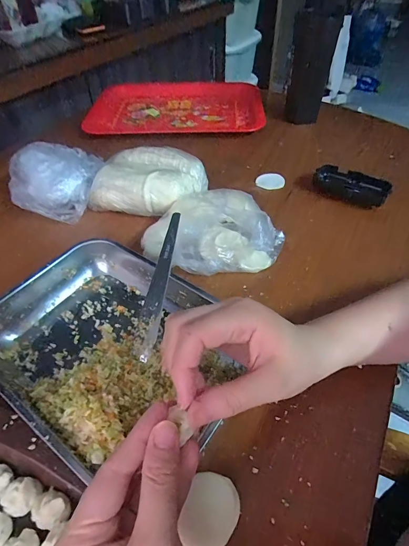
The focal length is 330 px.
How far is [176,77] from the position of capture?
124.3 cm

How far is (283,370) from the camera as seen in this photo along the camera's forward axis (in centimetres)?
21.9

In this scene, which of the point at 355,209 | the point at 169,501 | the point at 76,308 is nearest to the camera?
the point at 169,501

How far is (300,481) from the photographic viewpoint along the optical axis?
265mm

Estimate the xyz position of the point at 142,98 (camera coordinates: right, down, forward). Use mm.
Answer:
(-156, -436, 828)

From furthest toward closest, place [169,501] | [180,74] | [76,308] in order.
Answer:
[180,74], [76,308], [169,501]

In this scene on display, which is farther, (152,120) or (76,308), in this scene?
(152,120)

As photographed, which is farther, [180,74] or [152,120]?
[180,74]

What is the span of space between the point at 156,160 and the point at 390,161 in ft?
1.55

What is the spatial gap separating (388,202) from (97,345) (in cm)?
45.9

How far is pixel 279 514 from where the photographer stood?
250mm

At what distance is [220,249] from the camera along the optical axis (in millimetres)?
393

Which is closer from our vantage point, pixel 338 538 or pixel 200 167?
pixel 338 538

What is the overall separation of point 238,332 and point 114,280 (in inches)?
9.29

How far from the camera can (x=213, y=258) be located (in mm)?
407

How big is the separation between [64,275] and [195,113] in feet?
1.81

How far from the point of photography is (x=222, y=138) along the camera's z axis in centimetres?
66.4

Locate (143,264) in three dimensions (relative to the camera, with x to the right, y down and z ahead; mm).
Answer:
(-70, -9, 380)

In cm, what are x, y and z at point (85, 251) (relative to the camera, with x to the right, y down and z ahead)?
(-14.3, -2.6, 40.0)

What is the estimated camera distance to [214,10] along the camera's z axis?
1.18 meters

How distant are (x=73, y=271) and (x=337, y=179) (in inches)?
16.64

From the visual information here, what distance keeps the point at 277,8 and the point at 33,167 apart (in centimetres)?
151.1

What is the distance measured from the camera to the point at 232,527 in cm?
23.6
